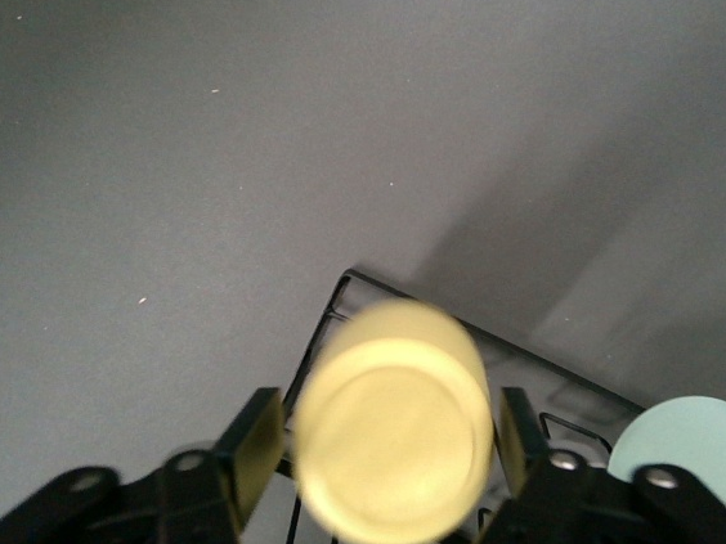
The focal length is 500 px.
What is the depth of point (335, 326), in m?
0.30
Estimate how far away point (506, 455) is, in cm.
14.1
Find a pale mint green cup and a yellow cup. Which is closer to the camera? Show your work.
Pale mint green cup: pixel (718, 462), depth ≈ 18.5 cm
Yellow cup: pixel (393, 437), depth ≈ 14.6 cm
Comparison: 14.6 < 18.5
Closer to the camera: yellow cup
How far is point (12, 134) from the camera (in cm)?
28.1
